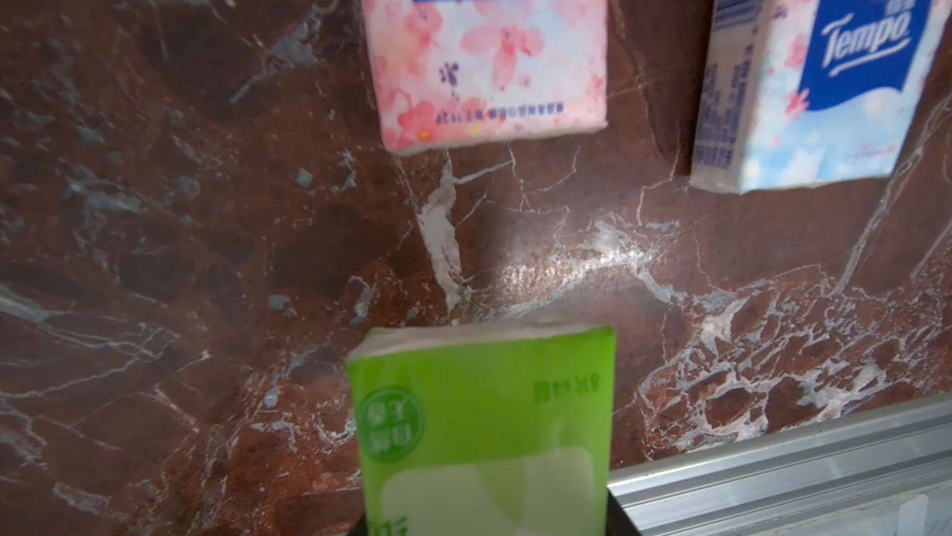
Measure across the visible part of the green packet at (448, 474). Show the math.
Physical size: about 4.7 cm
Opposite edges: (361, 474), (608, 474)
Size in the image = 608 - 361 = 247 px
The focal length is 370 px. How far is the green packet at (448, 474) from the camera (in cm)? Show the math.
Depth = focal length * physical size / size in the image = 370 * 4.7 / 247 = 7.0 cm
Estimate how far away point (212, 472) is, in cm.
13.6
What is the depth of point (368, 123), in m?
0.102
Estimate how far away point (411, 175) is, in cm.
10.9
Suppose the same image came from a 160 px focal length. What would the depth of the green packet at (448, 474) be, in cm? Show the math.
Depth = focal length * physical size / size in the image = 160 * 4.7 / 247 = 3.0 cm
